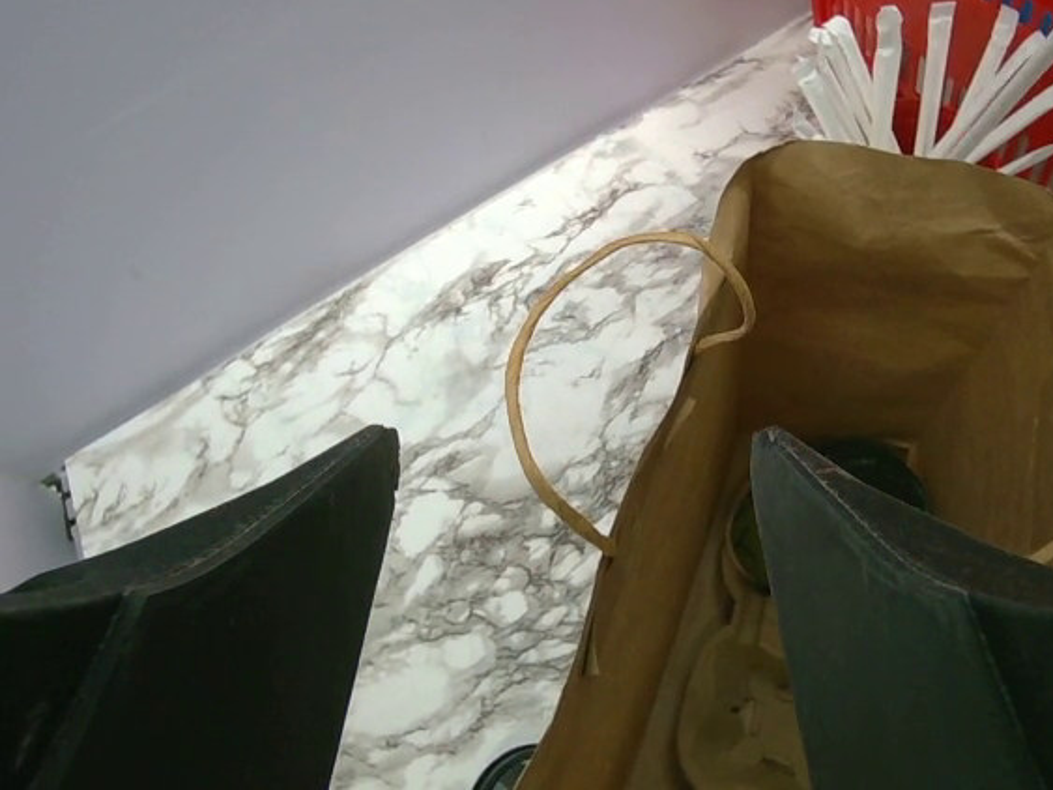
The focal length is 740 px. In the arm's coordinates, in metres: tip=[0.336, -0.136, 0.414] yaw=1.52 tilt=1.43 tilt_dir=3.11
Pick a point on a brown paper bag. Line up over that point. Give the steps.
Brown paper bag: pixel (917, 285)
Where the gripper would land: (693, 682)
Gap right in the image ~ 0.123 m
Gap up in the image ~ 0.132 m
Image right, in the arm's axes = (cos(yaw), sin(yaw)) = (cos(1.52), sin(1.52)) = (0.051, 0.999)
Image up, in the arm's axes = (-sin(yaw), cos(yaw)) = (-0.999, 0.051)
Move = gap right * image right + gap up * image up = 0.123 * (0.051, 0.999) + 0.132 * (-0.999, 0.051) = (-0.126, 0.130) m
Target = tip + move = (0.336, -0.136) + (-0.126, 0.130) = (0.210, -0.006) m
Length of the move = sqrt((-0.126)**2 + 0.130**2) = 0.181 m
Lined up before moving (within 0.02 m)? 0.181 >= 0.02, so no
